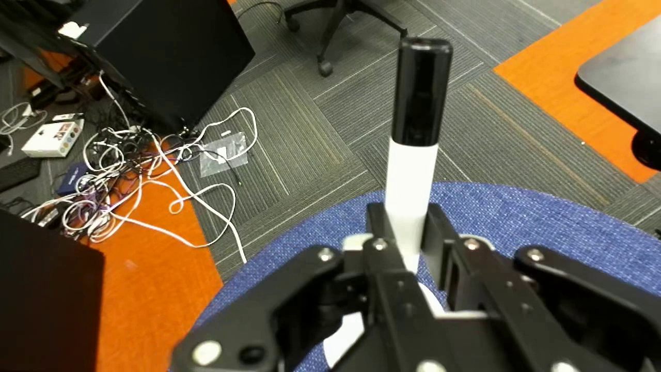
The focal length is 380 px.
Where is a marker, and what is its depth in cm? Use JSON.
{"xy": [425, 53], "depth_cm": 12.2}
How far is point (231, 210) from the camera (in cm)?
123.8
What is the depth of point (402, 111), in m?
0.136
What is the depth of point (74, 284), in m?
1.094
